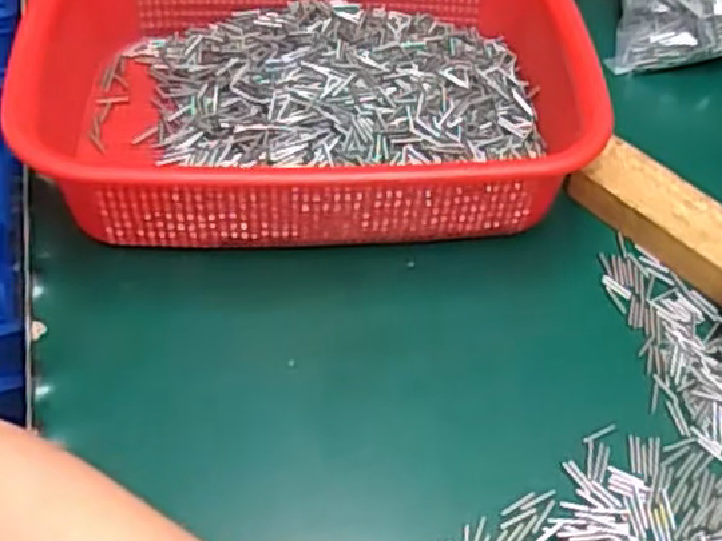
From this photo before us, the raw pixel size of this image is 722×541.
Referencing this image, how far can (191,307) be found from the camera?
0.455 meters

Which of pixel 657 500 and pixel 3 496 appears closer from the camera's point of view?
pixel 3 496

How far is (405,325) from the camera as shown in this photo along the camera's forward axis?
452 millimetres

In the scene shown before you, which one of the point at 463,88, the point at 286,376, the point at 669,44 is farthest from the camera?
the point at 669,44

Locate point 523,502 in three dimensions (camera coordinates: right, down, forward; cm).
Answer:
(6.9, 9.7, 39.5)

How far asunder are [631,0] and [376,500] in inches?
14.89

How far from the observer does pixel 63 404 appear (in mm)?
421

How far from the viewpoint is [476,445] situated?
1.351 ft

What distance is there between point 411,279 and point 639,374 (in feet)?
0.398

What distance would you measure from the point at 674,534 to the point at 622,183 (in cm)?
18.8

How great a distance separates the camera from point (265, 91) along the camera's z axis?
0.513 meters

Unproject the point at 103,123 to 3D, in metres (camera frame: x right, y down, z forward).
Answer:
(-0.142, -0.083, 0.529)

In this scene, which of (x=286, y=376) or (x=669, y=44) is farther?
(x=669, y=44)

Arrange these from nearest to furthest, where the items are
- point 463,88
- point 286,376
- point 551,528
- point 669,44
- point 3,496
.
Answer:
1. point 3,496
2. point 551,528
3. point 286,376
4. point 463,88
5. point 669,44

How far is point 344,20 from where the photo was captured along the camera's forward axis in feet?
1.811

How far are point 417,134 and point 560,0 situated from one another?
0.118 meters

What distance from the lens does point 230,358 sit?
0.436m

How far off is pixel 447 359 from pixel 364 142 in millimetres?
126

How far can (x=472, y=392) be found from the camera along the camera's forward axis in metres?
0.430

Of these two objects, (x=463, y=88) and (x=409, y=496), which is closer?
(x=409, y=496)

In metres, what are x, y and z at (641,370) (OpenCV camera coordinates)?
(0.135, 0.048, 0.439)

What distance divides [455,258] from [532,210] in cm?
4.8

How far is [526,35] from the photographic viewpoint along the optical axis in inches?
21.69
